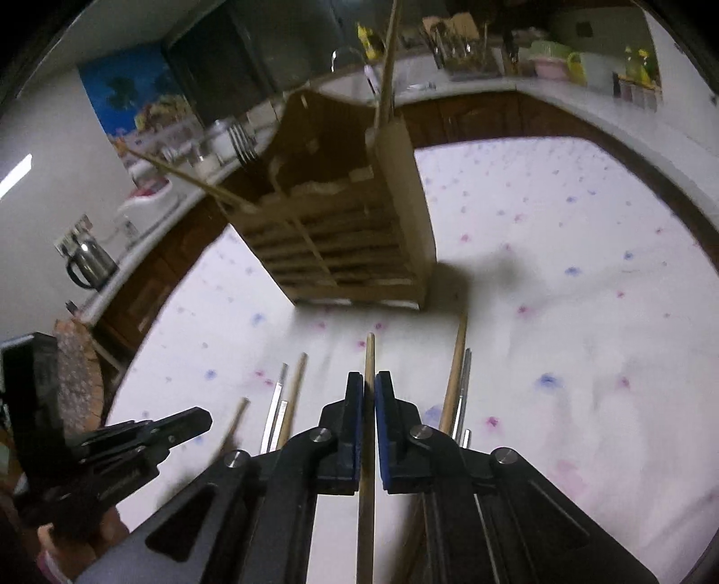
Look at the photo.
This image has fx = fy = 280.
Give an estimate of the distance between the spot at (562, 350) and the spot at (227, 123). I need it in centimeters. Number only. 195.1
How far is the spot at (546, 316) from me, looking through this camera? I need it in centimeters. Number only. 16.8
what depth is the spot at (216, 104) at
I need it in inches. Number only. 60.3
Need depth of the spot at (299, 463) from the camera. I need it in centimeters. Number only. 6.1
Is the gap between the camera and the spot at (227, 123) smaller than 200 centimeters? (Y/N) Y.
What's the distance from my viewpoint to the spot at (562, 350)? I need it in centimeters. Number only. 14.8
